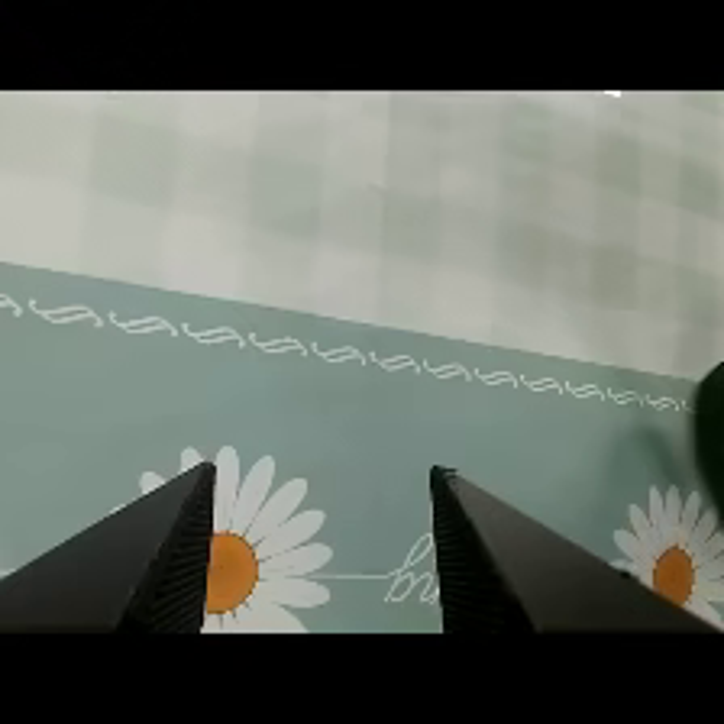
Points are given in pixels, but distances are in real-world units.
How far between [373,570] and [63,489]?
0.532 feet

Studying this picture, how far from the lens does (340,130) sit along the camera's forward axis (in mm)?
419

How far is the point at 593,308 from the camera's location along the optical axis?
494mm

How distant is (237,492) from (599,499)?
23.8 cm

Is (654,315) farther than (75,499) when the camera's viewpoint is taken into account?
Yes

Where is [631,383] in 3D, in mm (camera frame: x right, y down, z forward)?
(192, 5, 505)

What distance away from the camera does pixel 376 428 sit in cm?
41.5

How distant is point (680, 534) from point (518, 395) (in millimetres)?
160

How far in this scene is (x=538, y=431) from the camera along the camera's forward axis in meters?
0.466

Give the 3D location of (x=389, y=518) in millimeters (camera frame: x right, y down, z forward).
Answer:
(28, 77, 413)

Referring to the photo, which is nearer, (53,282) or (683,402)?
(53,282)

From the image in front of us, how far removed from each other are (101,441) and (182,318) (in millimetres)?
69

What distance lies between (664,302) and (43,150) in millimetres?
397

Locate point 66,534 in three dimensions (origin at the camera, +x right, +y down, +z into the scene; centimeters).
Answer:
(-11.9, 7.0, 34.1)

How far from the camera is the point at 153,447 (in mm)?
359

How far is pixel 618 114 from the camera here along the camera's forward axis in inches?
20.35

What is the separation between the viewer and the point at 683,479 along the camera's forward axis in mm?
520

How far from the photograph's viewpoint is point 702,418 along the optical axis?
527 mm

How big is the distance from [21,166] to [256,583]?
0.723 feet

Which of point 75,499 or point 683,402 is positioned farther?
point 683,402

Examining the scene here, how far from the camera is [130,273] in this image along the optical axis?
0.362 metres
